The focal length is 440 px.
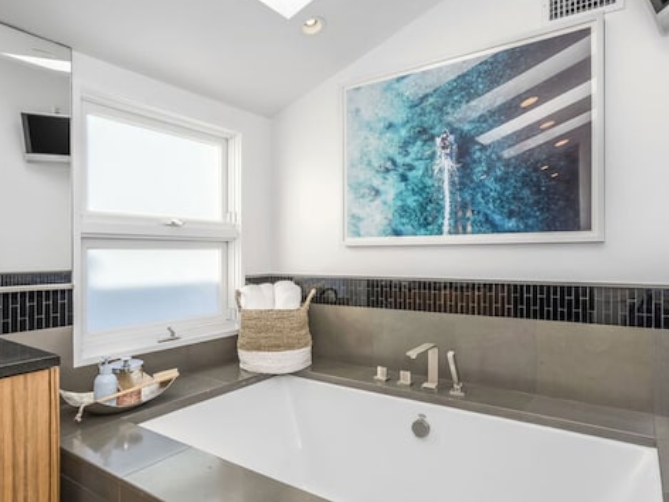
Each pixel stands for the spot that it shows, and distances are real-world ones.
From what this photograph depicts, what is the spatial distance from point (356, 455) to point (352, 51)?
2076 mm

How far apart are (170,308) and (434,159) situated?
1604 millimetres

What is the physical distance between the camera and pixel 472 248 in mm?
2090

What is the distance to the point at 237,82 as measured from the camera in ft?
7.78

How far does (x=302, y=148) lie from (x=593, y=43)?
5.23 feet

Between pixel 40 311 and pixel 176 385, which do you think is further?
pixel 176 385

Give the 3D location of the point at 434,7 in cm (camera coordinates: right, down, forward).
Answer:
(51, -124, 216)

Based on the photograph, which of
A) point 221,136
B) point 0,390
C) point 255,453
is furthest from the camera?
point 221,136

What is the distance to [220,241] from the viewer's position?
8.63 ft

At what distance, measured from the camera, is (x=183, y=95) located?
2.32 meters

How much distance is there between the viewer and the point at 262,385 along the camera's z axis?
227cm

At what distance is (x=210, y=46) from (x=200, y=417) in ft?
5.61

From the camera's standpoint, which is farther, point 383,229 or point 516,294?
point 383,229

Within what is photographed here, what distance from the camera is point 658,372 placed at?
165 cm

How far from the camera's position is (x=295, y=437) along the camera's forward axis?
2257 mm

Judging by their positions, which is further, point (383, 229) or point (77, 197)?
point (383, 229)

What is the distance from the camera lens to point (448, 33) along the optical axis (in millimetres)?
2129

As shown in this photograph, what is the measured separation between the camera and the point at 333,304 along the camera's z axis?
2534 millimetres

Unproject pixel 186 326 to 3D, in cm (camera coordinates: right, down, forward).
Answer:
(-82, 42, 245)

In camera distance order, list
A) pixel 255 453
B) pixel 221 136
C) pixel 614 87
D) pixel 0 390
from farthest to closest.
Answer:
1. pixel 221 136
2. pixel 255 453
3. pixel 614 87
4. pixel 0 390

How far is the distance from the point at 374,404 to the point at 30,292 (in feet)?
5.03

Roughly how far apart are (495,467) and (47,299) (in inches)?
75.9

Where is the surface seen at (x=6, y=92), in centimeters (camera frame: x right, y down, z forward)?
(-127, -62, 171)
